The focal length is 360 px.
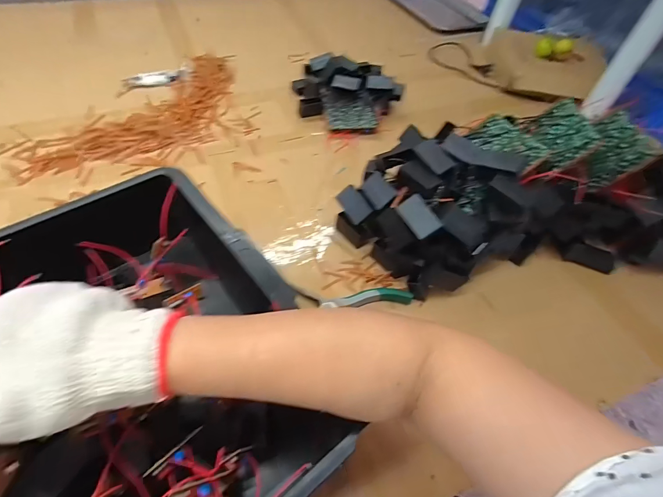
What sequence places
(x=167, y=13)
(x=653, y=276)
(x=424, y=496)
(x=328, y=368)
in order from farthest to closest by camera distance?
(x=167, y=13) → (x=653, y=276) → (x=424, y=496) → (x=328, y=368)

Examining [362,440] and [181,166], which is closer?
[362,440]

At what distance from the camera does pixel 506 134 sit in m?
0.47

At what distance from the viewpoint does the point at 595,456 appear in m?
0.17

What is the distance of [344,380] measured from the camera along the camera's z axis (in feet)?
0.73

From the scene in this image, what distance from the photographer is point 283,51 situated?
845 millimetres

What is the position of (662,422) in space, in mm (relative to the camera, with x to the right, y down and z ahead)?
(1069, 564, 1169)

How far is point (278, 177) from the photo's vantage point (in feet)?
1.85

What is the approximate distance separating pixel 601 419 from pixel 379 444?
0.20 metres

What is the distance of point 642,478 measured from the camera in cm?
14.4

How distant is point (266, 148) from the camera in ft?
1.99

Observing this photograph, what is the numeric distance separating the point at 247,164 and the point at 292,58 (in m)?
0.39

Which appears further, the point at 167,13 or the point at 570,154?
the point at 167,13

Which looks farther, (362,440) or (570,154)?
(570,154)

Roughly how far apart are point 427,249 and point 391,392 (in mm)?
227

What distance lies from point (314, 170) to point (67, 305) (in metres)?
0.43

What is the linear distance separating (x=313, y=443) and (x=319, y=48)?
846mm

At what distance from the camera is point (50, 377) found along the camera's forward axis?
178mm

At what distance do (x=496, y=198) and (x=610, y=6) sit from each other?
2.710ft

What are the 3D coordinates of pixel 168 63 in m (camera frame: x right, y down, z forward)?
(-0.349, -0.397, 0.777)

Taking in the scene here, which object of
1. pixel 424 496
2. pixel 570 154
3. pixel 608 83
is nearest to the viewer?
pixel 424 496

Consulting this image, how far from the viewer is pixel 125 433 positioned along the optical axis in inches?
9.84

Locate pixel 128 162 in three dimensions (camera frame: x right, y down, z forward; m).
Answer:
(-0.311, -0.131, 0.554)
